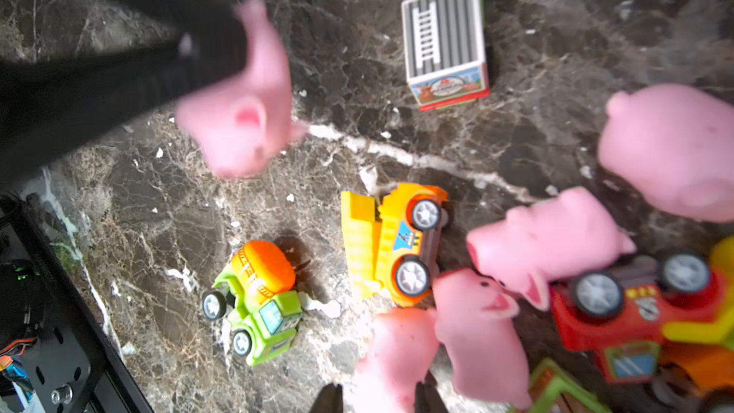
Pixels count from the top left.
forward gap from the fingertips along the tool axis to the green vehicle @ 253,284 = 56 mm
shift to point the gripper at the pink pig @ 693,151 = Right by 92 mm, then up by 64 mm
the pink pig @ 693,151 along-axis offset from the jaw tips = 26 mm
the green vehicle @ 253,284 left/right from fingers = Left by 58 mm
